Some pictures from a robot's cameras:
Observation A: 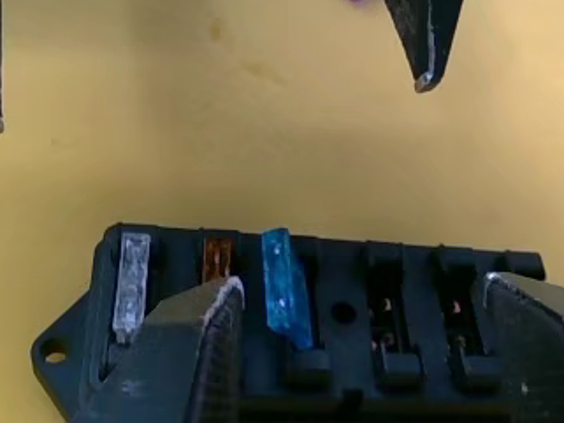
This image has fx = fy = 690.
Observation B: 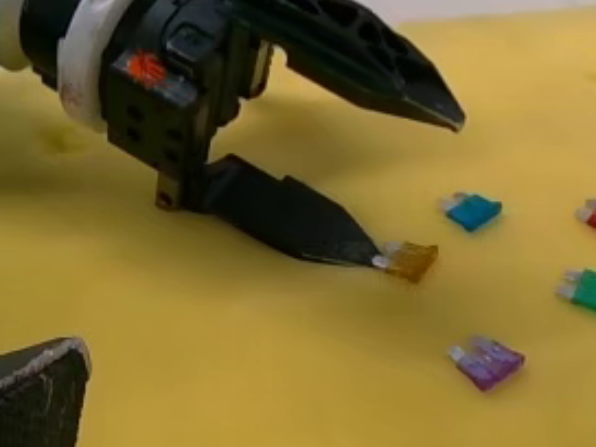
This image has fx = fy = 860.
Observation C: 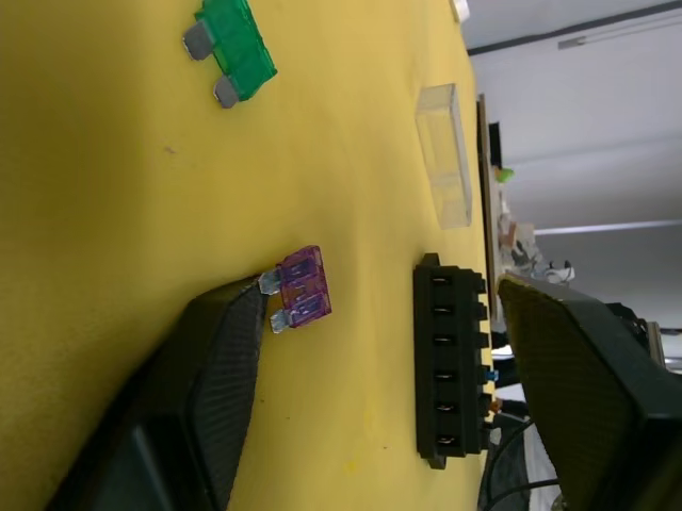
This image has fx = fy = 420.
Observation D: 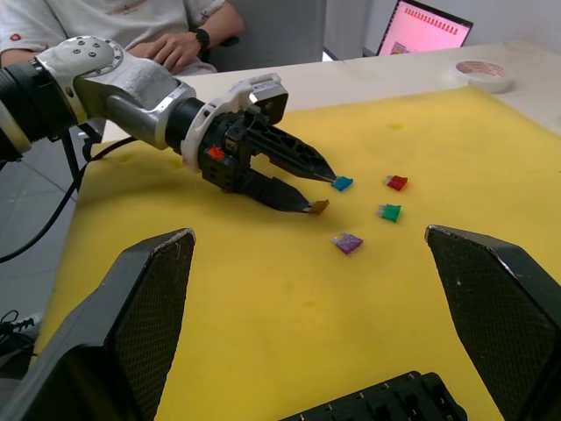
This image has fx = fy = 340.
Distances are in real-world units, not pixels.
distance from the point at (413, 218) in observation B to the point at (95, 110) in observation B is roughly 12.1 cm
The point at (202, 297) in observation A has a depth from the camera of 8.7 cm.
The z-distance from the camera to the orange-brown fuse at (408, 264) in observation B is 30.0 cm.
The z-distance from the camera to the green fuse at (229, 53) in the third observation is 8.5 cm.
